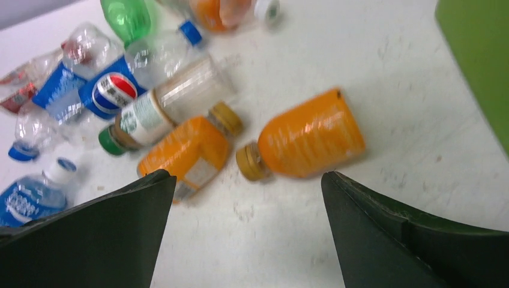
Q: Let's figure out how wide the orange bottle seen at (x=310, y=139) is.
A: Approximately 6.3 cm.
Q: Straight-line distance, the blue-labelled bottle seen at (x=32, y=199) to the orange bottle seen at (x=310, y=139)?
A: Approximately 34.1 cm.
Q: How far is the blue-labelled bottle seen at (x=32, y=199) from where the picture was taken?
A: Approximately 31.7 cm.
